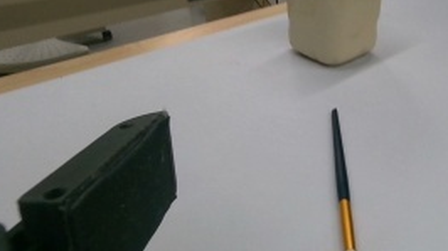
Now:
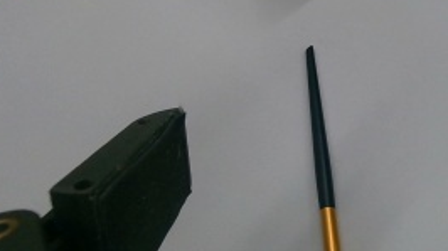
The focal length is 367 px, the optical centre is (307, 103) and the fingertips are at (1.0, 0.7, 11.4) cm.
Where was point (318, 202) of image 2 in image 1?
[336, 200]
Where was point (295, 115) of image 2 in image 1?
[321, 148]
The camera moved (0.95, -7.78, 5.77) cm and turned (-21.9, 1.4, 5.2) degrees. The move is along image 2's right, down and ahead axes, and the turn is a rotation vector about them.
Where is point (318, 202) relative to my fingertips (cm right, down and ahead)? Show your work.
Same point in image 1: (336, 200)
Lens distortion: small
Corrected for the turn = (336, 200) rotated by (21.9, -1.4, -5.2) degrees = (328, 55)
Disparity in y = 55 - 202 = -147 px
Pixels from centre = 55 - 103 = -48 px
Depth = (focal length × move down - pixels from centre × move ahead) / disparity = (367 × (-7.78) - (-48) × 5.77) / (-147) = (-2855.26 - (-276.96)) / (-147) = -2578.3 / (-147) = 17.5 cm
Right of the camera = (x - centre x) × depth / focal length = (318 - 307) × 17.5 / 367 = 0.5 cm
Down from the camera = (y - centre y) × depth / focal length = (202 - 103) × 17.5 / 367 = 4.7 cm
Offset = (right, down, depth) - fingertips = (0.5, 4.7, 17.5) - (1.0, 0.7, 11.4) = (-0.5, 4.0, 6.1) cm
Between the fingers? no
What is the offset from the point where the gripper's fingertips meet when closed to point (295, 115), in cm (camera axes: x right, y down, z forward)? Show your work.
Same point in image 1: (321, 148)
Lens distortion: small
Corrected for the turn = (321, 148) rotated by (21.9, -1.4, -5.2) degrees = (310, 4)
Disparity in y = 4 - 115 = -111 px
Pixels from centre = 4 - 103 = -99 px
Depth = (focal length × move down - pixels from centre × move ahead) / disparity = (367 × (-7.78) - (-99) × 5.77) / (-111) = (-2855.26 - (-571.23)) / (-111) = -2284.03 / (-111) = 20.6 cm
Right of the camera = (x - centre x) × depth / focal length = (295 - 307) × 20.6 / 367 = -0.7 cm
Down from the camera = (y - centre y) × depth / focal length = (115 - 103) × 20.6 / 367 = 0.7 cm
Offset = (right, down, depth) - fingertips = (-0.7, 0.7, 20.6) - (1.0, 0.7, 11.4) = (-1.7, 0.0, 9.2) cm
Between the fingers? no
